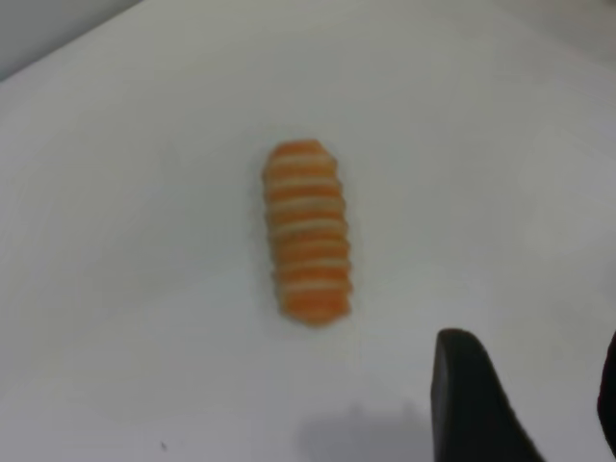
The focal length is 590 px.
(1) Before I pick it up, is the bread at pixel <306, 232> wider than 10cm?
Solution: no
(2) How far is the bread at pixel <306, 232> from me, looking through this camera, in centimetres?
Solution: 44.4cm
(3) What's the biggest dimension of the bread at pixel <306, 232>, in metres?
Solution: 0.153m
